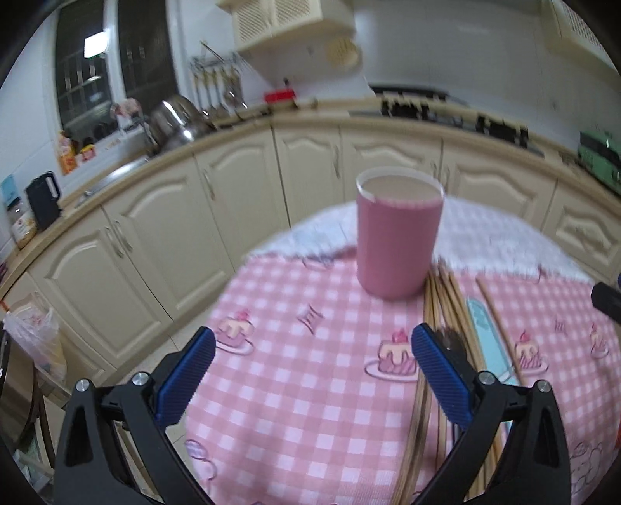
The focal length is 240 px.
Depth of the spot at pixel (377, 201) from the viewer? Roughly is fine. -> approximately 18 centimeters
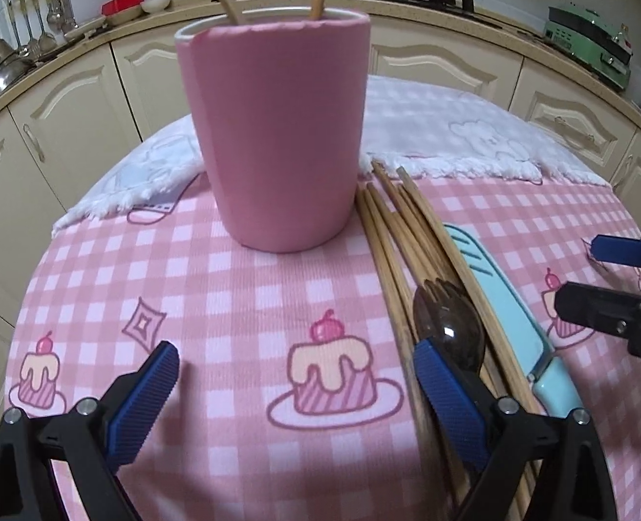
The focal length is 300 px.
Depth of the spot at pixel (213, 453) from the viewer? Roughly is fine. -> approximately 10 centimeters
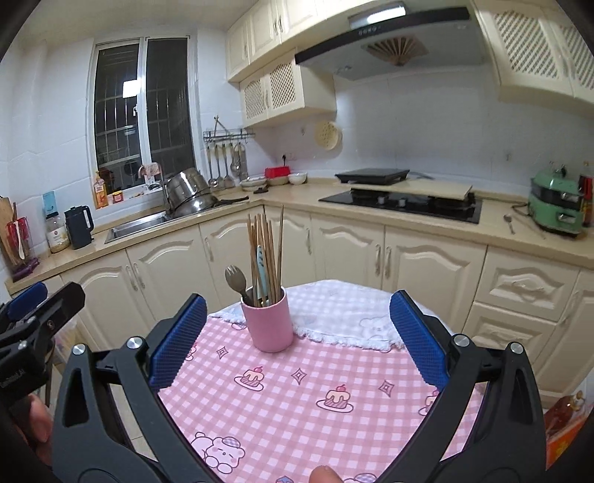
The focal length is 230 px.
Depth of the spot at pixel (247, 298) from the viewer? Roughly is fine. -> approximately 39 centimeters
